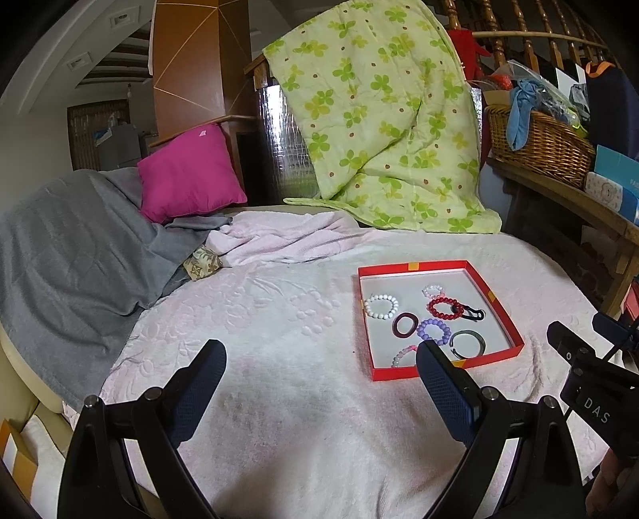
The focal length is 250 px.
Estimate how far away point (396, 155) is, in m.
0.875
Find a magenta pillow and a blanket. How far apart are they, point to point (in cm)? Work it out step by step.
Magenta pillow: pixel (187, 177), depth ~ 69.9 cm
Blanket: pixel (256, 236), depth ~ 69.1 cm
Offset in the image plane ~ 34.4 cm
Depth offset = 69.9 - 69.1 = 0.8 cm
Total distance = sqrt(offset in the image plane**2 + depth offset**2) = sqrt(34.4**2 + 0.8**2) = 34.4 cm
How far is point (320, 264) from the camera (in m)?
0.630
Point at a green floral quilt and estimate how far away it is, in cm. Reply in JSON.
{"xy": [376, 89], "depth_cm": 74.3}
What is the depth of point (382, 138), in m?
0.838
